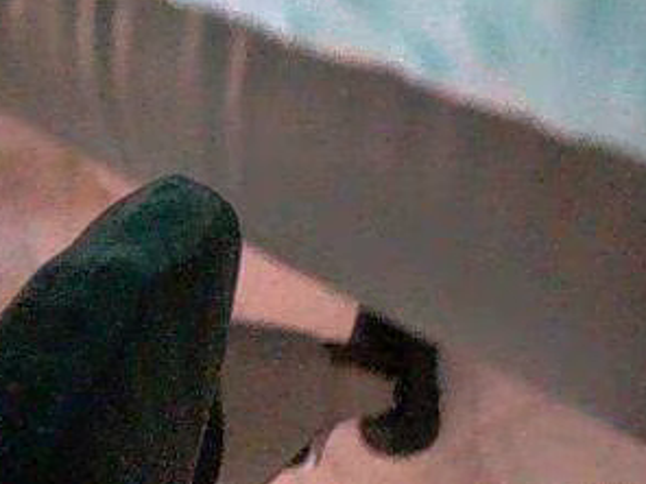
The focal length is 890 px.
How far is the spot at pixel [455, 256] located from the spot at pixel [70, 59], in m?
0.143 metres
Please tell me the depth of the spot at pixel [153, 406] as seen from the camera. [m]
0.078 metres
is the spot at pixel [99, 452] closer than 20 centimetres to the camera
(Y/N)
Y
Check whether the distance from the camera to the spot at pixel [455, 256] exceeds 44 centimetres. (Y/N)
N
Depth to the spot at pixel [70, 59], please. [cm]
27.5 centimetres
